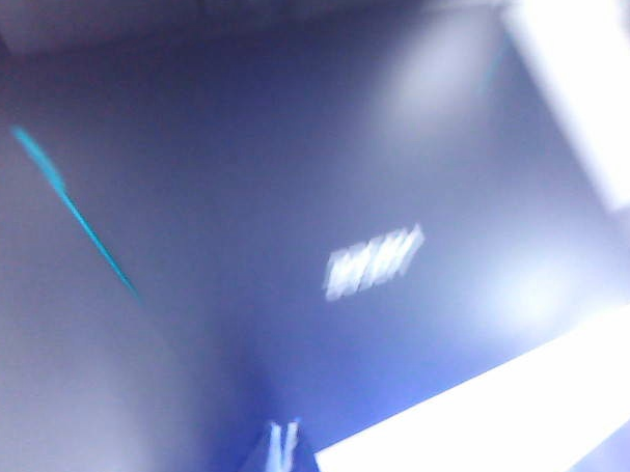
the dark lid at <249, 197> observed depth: 237 mm
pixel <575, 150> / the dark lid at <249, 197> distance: 202 mm
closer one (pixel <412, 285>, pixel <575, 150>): pixel <412, 285>
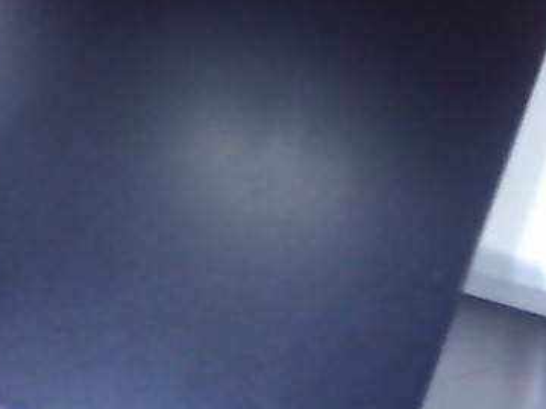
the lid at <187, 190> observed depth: 114 mm
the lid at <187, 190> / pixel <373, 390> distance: 44 mm
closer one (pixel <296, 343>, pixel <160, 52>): pixel <296, 343>
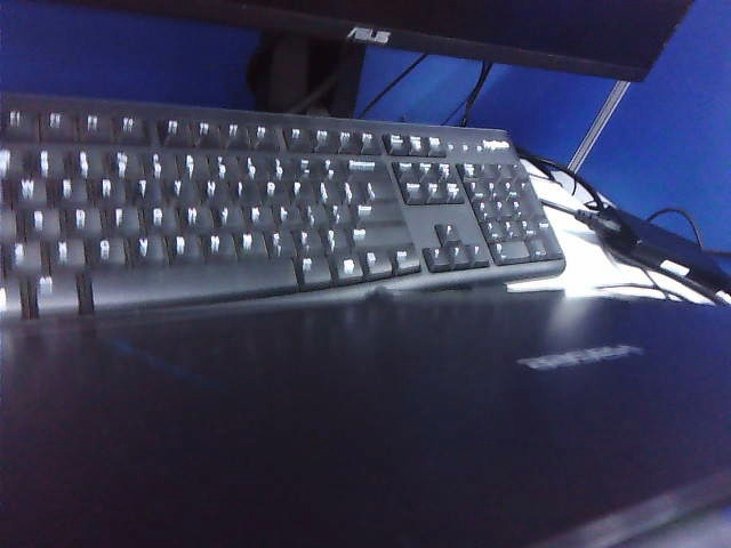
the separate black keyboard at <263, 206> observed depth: 330 mm
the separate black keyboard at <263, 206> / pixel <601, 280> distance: 305 mm
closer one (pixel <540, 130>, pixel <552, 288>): pixel <552, 288>
